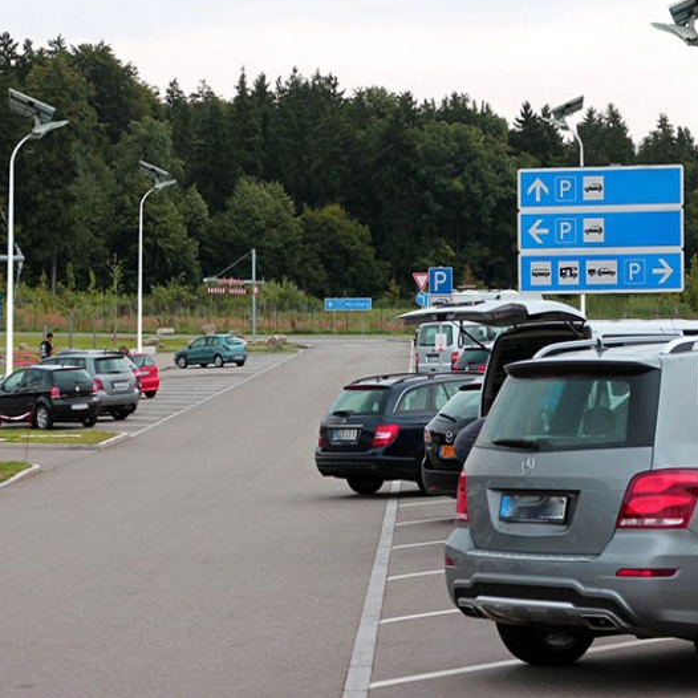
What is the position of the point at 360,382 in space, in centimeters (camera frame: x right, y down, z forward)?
(16, 48, 2287)

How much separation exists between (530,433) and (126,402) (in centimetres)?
3289

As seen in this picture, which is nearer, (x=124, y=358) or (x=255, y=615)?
(x=255, y=615)

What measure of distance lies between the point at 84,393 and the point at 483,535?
29.9 meters

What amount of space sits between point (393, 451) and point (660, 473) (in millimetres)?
13962

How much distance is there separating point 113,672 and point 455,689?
207 cm

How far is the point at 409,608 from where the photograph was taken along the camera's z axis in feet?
38.9

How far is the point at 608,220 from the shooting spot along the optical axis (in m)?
31.0

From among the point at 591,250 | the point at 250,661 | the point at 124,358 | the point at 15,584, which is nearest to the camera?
the point at 250,661

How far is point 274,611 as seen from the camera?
1184cm

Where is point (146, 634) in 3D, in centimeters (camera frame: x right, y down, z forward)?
(-135, 191, 1082)

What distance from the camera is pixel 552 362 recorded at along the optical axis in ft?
28.7

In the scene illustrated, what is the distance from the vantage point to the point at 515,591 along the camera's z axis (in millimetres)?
8378

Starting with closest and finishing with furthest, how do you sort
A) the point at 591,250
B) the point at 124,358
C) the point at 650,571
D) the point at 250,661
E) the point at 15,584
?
the point at 650,571, the point at 250,661, the point at 15,584, the point at 591,250, the point at 124,358

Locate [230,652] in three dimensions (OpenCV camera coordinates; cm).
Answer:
(-74, 188, 1004)

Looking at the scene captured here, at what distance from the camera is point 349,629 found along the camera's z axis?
1086 centimetres

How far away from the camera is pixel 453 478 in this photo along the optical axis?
18.1m

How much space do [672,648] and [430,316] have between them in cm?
788

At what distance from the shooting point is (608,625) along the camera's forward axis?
8.09m

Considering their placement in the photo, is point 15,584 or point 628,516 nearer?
point 628,516

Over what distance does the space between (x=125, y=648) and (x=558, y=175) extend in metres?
22.4

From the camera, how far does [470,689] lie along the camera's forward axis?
858 cm

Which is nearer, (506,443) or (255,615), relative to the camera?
(506,443)
